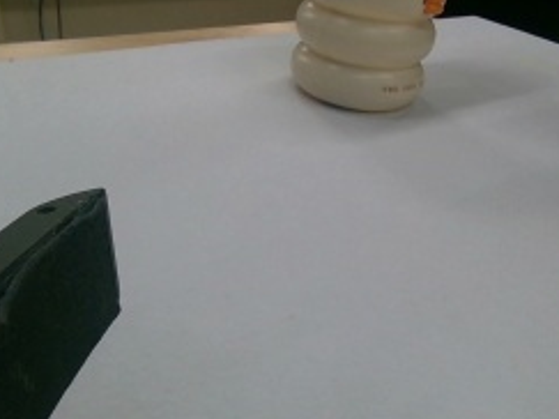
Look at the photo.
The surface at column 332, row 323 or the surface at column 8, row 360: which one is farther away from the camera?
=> The surface at column 332, row 323 is deeper.
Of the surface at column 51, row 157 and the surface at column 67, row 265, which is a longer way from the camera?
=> The surface at column 51, row 157 is farther.
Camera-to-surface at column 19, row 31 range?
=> 56 in from the camera.
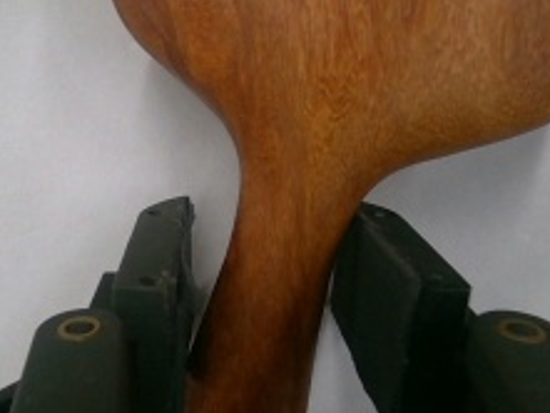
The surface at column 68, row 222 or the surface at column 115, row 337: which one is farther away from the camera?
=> The surface at column 68, row 222 is deeper.
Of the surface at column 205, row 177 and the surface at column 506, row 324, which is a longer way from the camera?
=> The surface at column 205, row 177 is farther.
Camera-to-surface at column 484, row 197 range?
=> 5 in from the camera.
